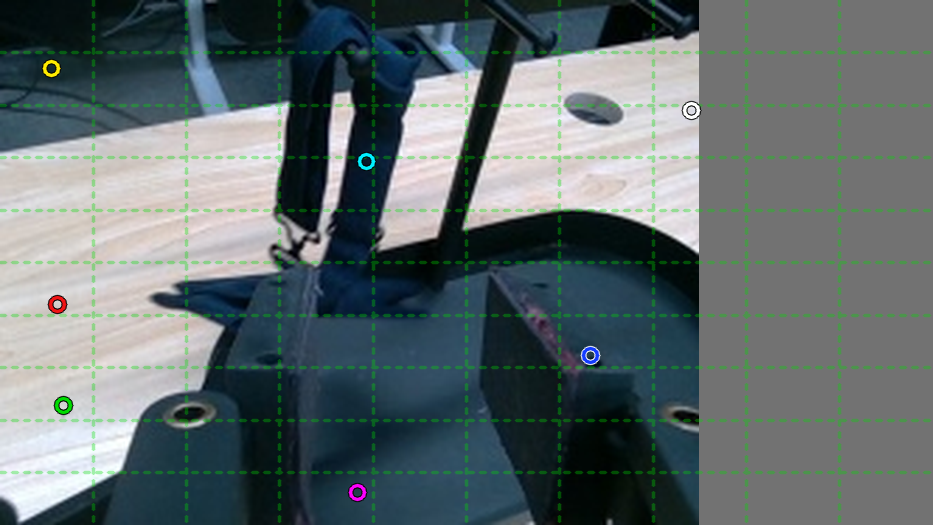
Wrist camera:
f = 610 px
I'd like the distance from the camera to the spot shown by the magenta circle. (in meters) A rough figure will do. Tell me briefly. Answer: Its depth is about 0.27 m.
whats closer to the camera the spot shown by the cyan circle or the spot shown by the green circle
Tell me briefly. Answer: The spot shown by the cyan circle is in front.
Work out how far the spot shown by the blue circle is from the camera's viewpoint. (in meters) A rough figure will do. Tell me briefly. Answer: I'd say 0.08 m.
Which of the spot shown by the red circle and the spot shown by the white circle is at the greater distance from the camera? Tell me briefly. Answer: My answer is the spot shown by the white circle.
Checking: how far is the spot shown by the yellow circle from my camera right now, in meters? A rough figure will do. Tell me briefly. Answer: Roughly 1.67 m from the viewpoint.
